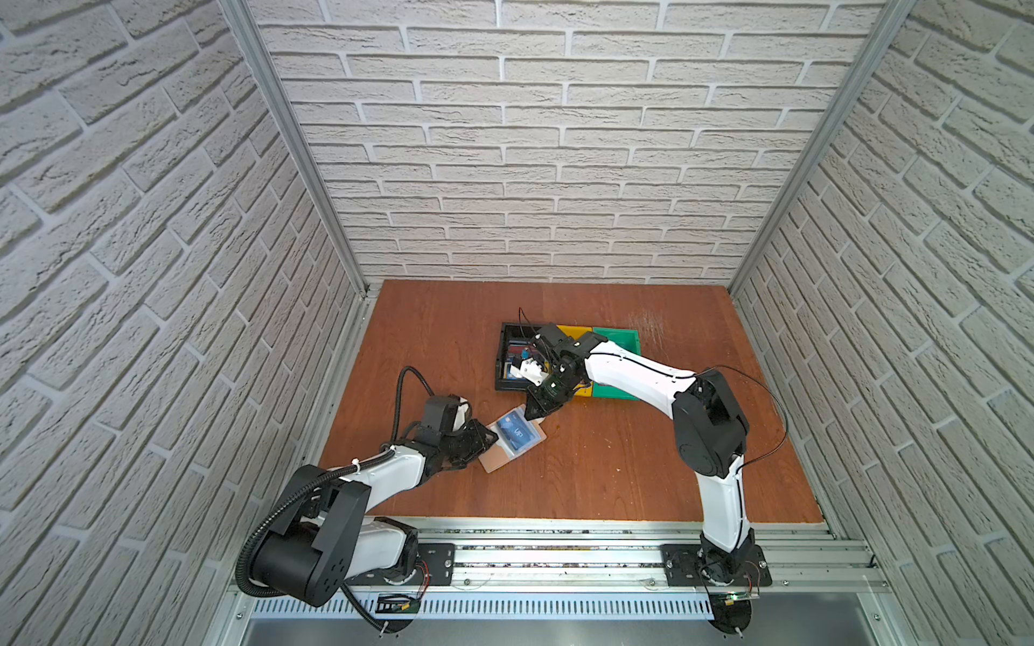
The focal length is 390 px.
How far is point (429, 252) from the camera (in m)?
1.18
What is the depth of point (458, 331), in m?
1.13
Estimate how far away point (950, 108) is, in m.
0.63
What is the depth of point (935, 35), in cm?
66.2
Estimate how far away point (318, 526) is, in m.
0.49
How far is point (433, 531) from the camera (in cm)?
81.9
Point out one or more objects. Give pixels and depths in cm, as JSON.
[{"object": "aluminium base rail", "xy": [489, 561], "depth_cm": 77.0}]
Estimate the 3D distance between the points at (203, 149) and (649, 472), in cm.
105.0
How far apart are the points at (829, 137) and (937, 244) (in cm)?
37.8
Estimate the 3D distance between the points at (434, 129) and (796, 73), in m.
0.79
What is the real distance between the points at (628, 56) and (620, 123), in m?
0.13
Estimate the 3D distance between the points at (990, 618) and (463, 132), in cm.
126.4
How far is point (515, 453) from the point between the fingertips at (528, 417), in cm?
8.9
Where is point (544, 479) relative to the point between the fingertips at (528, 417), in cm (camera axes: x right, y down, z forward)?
3.6, 13.3, -1.7
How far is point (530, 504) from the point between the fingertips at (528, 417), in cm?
18.2
